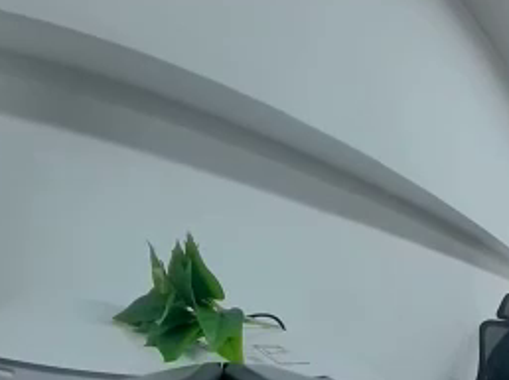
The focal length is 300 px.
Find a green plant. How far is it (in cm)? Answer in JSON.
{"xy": [180, 312], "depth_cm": 31.0}
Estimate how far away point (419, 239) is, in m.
1.21
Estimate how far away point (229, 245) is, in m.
0.79
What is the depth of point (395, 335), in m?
1.13
